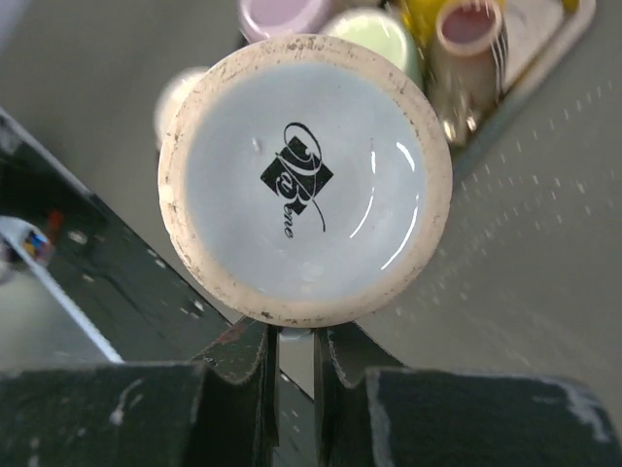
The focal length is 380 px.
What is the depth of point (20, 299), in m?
0.487
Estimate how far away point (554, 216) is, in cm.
30.4
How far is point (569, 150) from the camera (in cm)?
30.5
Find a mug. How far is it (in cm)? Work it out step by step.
Location: (306, 180)
Opposite edges: (214, 296), (396, 68)
Apparent size = sqrt((396 - 214)**2 + (296 - 68)**2) = 292 px
Physical size ~ 6.5 cm
Distance = focal length * physical size / apparent size = 380 * 6.5 / 292 = 8.5 cm
